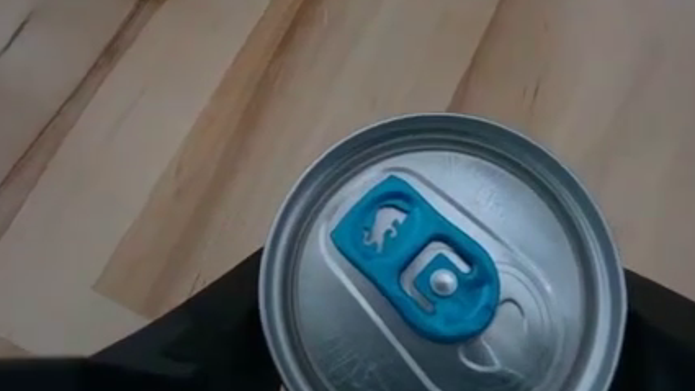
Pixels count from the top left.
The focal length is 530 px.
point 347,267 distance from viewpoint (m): 0.078
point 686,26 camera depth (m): 0.230
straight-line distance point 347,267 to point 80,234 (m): 0.172
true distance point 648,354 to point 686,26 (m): 0.221
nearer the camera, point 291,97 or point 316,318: point 316,318
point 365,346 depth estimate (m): 0.076
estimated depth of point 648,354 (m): 0.069
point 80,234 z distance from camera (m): 0.215
